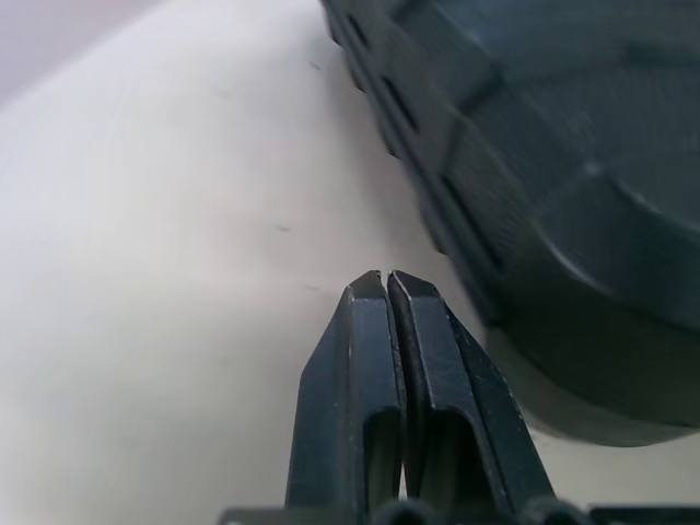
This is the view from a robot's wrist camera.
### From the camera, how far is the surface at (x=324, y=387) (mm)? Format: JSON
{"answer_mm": 63}

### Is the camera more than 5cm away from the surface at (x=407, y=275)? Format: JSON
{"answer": true}

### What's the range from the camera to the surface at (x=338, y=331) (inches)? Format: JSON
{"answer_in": 2.9}

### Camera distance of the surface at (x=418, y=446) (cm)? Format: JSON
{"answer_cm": 6.3}

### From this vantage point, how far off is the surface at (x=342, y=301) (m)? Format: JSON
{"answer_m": 0.078}

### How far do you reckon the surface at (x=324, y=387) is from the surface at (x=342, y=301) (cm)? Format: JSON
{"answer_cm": 1.9}

